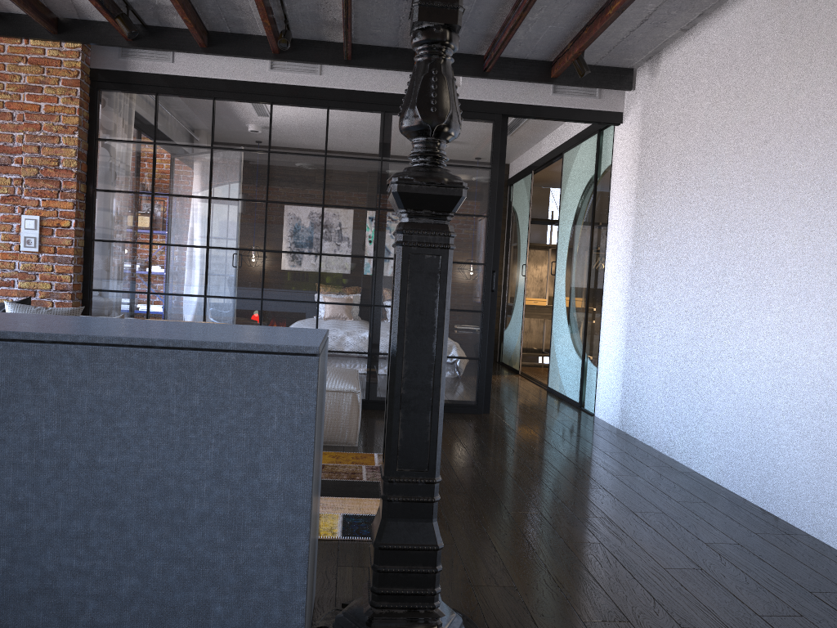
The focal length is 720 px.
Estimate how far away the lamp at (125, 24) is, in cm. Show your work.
Edge pixels: (119, 13), (134, 39)
Physical size ≈ 19.4 cm
Size in the image = √((134 − 119)² + (39 − 13)²) = 30 px
Distance from the camera = focal length × physical size ÷ size in the image = 720 × 19.4 ÷ 30 = 465.6 cm
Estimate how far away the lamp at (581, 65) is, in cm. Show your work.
Edge pixels: (577, 57), (584, 76)
Physical size ≈ 14.3 cm
Size in the image = √((584 − 577)² + (76 − 57)²) = 20 px
Distance from the camera = focal length × physical size ÷ size in the image = 720 × 14.3 ÷ 20 = 514.8 cm
